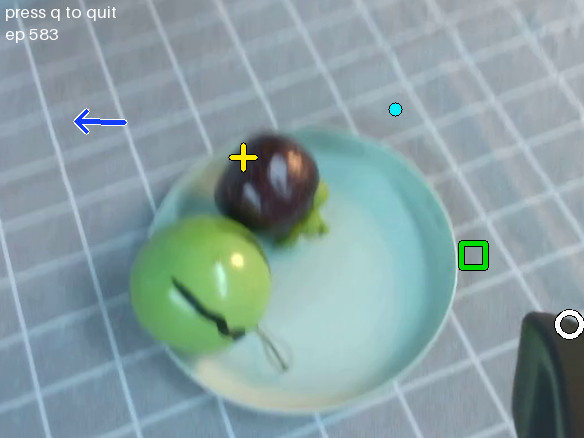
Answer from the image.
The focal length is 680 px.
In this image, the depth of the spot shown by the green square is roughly 43.4cm.
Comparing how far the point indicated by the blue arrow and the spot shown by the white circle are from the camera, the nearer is the spot shown by the white circle.
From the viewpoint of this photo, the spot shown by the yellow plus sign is 40.4cm away.
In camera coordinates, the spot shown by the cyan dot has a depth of 49.1cm.
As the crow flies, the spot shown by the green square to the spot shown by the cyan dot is 12.5cm.
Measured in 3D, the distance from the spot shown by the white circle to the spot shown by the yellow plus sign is 31.1cm.
